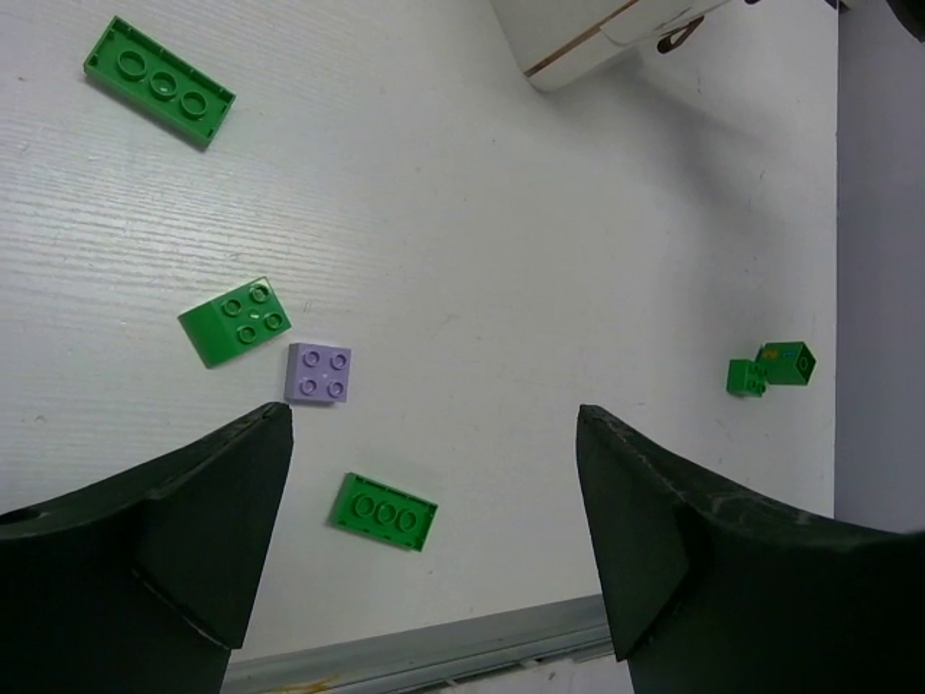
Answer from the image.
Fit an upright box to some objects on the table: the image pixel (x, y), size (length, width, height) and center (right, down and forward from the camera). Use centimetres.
- green toy brick: [227, 326], [4.7, 3.1, 2.1], [-12.2, -1.3, 30.3] cm
- purple toy brick: [314, 373], [3.3, 3.2, 2.2], [-8.4, 1.6, 32.6] cm

